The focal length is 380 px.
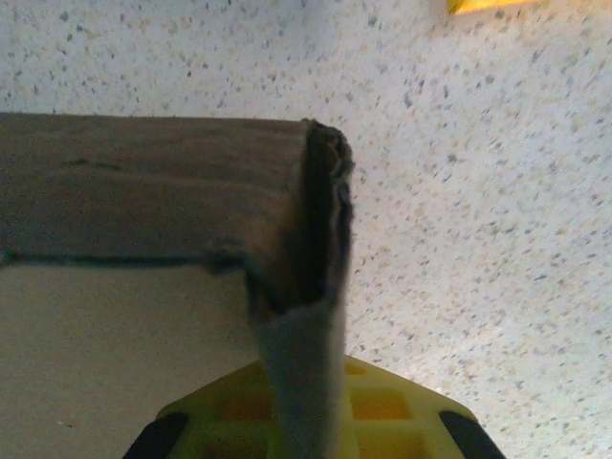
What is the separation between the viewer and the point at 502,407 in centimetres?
18.5

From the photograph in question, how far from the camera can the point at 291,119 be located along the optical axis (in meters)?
0.170

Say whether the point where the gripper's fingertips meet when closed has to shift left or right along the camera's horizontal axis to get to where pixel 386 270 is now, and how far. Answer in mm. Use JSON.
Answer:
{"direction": "right", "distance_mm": 36}

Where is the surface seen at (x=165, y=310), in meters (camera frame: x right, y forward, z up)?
(-0.061, 0.161, -0.033)

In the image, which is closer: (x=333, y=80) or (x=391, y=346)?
(x=333, y=80)

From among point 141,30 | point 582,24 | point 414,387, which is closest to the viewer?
point 414,387

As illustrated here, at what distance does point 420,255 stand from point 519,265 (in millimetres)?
45

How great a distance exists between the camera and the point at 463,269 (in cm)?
17.3

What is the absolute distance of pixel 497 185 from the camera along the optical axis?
0.164 m

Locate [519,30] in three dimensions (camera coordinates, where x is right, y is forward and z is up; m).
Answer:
(0.086, 0.150, 0.082)

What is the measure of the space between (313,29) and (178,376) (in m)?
0.168

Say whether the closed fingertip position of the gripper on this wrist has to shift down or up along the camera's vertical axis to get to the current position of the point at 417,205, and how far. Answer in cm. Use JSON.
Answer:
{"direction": "up", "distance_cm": 4.7}

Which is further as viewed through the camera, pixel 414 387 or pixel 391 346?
pixel 391 346

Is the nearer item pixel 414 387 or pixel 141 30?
pixel 414 387

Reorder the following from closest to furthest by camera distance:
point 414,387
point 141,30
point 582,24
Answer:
point 414,387
point 582,24
point 141,30

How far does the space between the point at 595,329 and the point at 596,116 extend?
0.095 m

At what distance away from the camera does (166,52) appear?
172 mm

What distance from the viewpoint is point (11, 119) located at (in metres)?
0.188

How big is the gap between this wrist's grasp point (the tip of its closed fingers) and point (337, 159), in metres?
0.103

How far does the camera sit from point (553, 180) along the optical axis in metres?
0.160

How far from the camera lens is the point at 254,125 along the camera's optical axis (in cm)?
17.4

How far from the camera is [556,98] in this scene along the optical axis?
153 mm

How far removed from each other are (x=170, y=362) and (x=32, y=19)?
0.176 m

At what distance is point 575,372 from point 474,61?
0.494 feet

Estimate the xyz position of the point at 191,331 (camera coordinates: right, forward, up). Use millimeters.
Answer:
(-51, 164, -43)

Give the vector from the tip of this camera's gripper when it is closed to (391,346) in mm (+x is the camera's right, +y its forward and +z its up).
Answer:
(41, 93, -22)

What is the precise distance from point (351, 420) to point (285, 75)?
147mm
